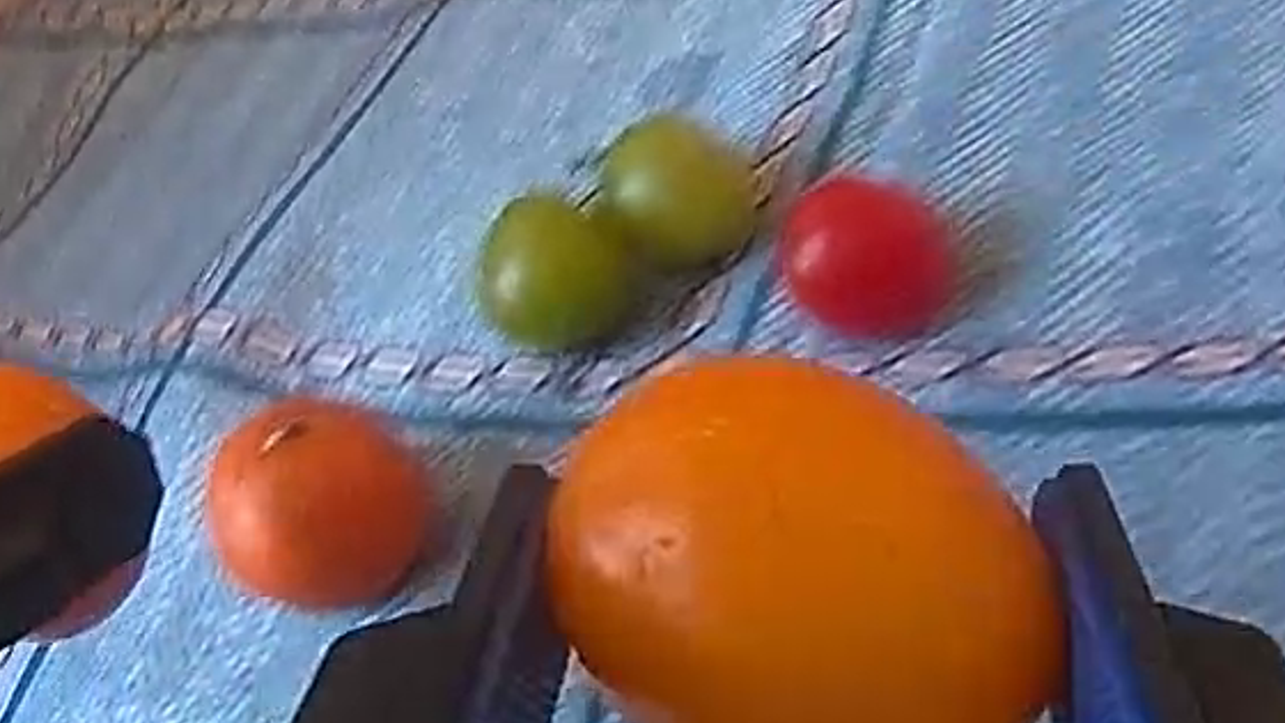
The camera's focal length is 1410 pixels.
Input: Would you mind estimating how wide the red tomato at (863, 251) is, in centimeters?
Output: Just about 3.0 cm.
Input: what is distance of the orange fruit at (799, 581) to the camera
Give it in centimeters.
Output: Looks like 10.0 cm.
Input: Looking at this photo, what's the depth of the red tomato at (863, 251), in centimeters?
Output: That's 22.9 cm.
